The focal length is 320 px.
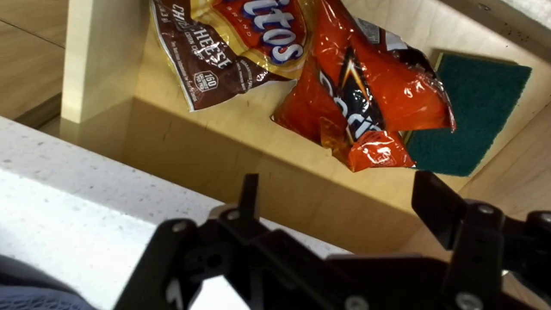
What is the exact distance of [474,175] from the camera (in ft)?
0.992

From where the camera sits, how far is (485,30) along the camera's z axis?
24.7 cm

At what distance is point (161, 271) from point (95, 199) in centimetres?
10.5

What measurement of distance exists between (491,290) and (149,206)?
0.161 m

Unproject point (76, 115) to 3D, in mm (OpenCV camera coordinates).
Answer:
(-136, -27, 213)

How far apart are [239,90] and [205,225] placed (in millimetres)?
159

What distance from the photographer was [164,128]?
30.5 centimetres

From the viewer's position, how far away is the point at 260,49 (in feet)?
0.790

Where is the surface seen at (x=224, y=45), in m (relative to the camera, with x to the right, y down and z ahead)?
(-0.041, -0.083, 0.240)

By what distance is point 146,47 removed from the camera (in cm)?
26.6

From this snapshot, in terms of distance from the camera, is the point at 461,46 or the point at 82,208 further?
the point at 461,46

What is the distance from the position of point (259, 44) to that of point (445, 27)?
0.481 feet

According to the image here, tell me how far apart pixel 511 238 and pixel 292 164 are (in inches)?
8.56

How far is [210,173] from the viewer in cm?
32.6

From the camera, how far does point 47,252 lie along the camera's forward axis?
0.196 meters

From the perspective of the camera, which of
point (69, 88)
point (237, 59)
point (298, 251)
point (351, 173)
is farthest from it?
point (351, 173)

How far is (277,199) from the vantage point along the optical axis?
33.6 cm

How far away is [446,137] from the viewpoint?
275 millimetres

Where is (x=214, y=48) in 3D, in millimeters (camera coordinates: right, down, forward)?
(-49, -82, 242)

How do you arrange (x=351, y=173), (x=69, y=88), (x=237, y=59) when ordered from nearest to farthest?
(x=69, y=88) < (x=237, y=59) < (x=351, y=173)

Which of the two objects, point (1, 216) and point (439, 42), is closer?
point (1, 216)

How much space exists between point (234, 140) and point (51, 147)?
0.504 ft

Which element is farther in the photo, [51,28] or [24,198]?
[51,28]
